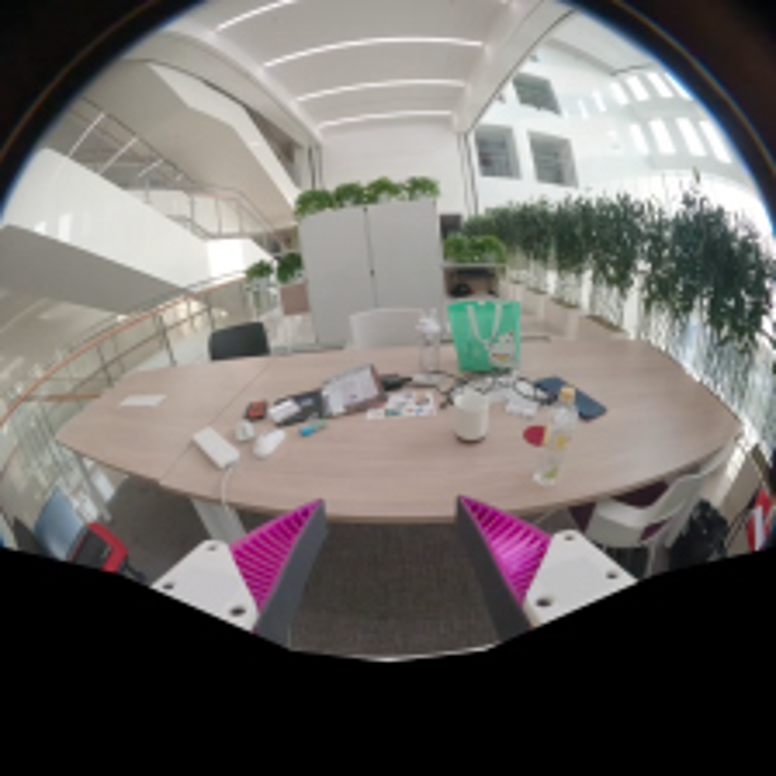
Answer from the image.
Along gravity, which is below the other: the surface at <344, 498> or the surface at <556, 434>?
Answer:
surface at <344, 498>
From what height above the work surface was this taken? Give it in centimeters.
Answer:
48.4
